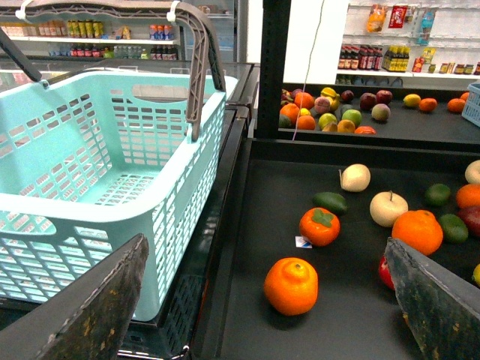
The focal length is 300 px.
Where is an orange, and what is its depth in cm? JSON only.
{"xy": [292, 285], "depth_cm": 48.6}
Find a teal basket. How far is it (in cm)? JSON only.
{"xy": [113, 172], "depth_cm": 56.3}
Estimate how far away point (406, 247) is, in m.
0.091
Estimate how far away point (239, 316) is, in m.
0.511
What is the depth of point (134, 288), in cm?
9.1
